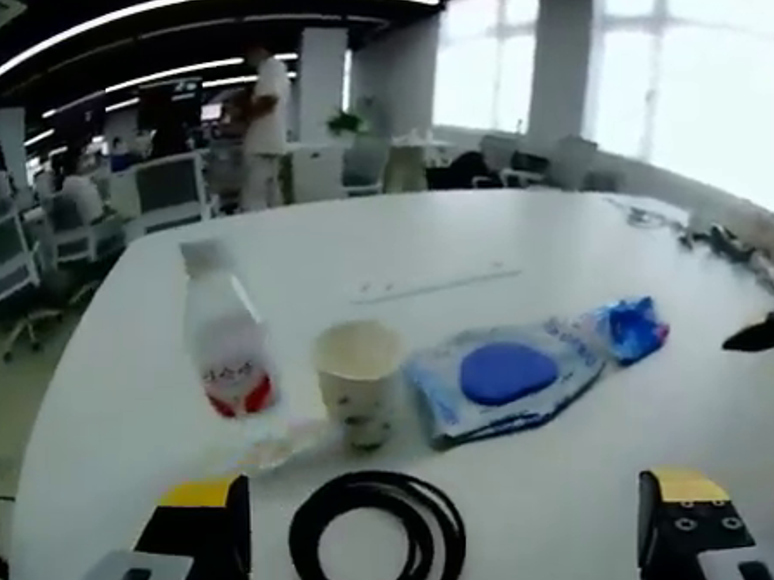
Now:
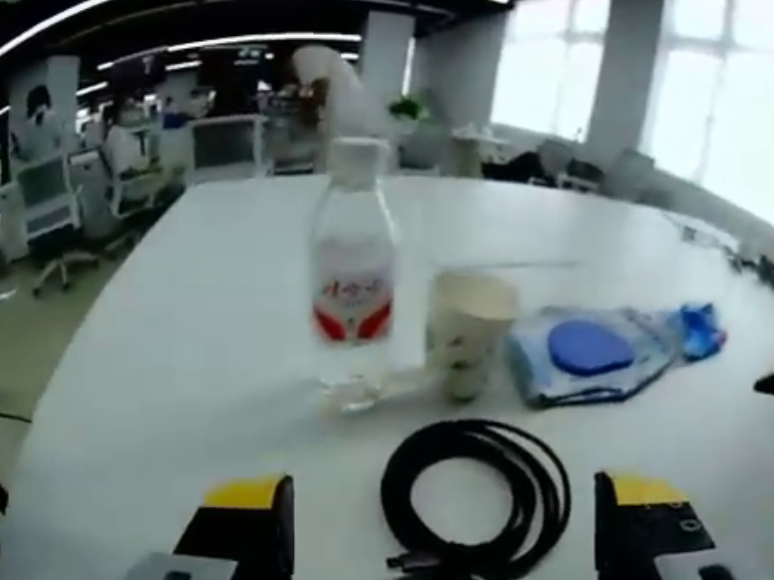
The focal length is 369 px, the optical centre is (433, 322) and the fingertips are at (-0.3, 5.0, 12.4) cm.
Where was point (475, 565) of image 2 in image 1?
out of view
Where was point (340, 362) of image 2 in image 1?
[240, 432]
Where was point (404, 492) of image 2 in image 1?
[312, 543]
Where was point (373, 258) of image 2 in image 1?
[241, 340]
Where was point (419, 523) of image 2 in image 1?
[321, 574]
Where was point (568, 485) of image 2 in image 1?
[463, 528]
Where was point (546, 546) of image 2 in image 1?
out of view
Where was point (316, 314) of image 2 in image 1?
[207, 394]
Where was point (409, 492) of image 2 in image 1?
[317, 543]
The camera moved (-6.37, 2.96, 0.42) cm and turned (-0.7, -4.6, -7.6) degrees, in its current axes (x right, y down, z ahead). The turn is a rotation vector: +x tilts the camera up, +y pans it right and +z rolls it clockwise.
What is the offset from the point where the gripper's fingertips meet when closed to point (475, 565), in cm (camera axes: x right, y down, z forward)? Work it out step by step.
In image 1: out of view, so can't triangulate
Estimated depth ≈ 15.4 cm
Right of the camera ≈ 2.1 cm
Down from the camera ≈ 12.1 cm
Offset = (right, down, depth) - fingertips = (2.1, 12.1, 15.4) - (-0.3, 5.0, 12.4) = (2.4, 7.1, 3.0) cm
Between the fingers? no
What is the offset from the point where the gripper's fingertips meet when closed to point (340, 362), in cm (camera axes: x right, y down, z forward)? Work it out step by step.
In image 1: (240, 432)
Lens distortion: too large to triangulate
Estimated depth ≈ 22.3 cm
Right of the camera ≈ -5.8 cm
Down from the camera ≈ 2.5 cm
Offset = (right, down, depth) - fingertips = (-5.8, 2.5, 22.3) - (-0.3, 5.0, 12.4) = (-5.5, -2.5, 9.9) cm
Between the fingers? no
